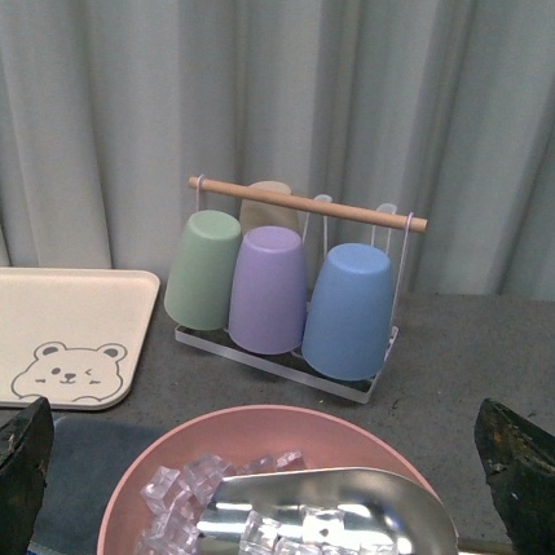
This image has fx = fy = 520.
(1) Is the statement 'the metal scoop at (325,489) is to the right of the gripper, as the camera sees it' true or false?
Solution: True.
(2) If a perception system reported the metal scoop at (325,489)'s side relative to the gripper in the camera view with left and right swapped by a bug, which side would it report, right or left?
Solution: Left.
